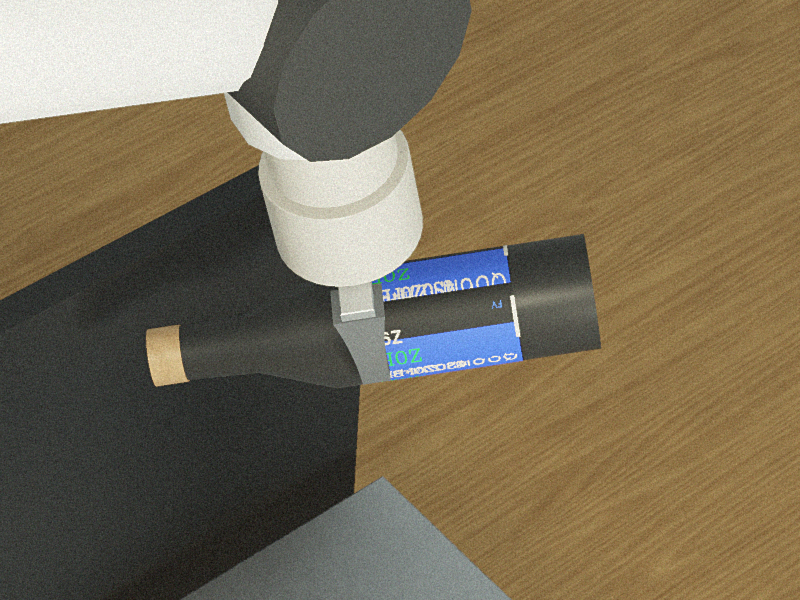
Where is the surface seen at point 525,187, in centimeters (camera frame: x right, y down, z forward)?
(12.9, -11.5, 279.5)

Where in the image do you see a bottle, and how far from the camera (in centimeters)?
[419, 320], 137.9 centimeters

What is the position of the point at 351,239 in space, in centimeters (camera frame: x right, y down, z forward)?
(-2.3, -2.9, 130.2)

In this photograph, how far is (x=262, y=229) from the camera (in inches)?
59.71

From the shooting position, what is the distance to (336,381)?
1.397 meters

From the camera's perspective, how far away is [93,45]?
1087 millimetres

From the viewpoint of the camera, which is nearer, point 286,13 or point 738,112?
point 286,13

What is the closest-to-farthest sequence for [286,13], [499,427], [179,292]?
[286,13] → [179,292] → [499,427]

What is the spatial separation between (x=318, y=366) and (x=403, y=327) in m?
0.049

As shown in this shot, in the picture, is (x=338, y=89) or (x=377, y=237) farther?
(x=377, y=237)

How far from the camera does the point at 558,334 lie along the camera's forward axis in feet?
4.535

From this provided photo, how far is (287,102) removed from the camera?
1.170m

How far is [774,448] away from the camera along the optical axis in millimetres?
2567

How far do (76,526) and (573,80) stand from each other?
1.439 metres

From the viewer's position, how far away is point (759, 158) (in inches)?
111.90

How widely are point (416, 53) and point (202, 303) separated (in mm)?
352

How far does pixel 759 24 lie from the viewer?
2991 millimetres

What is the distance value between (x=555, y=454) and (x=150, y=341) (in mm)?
1183
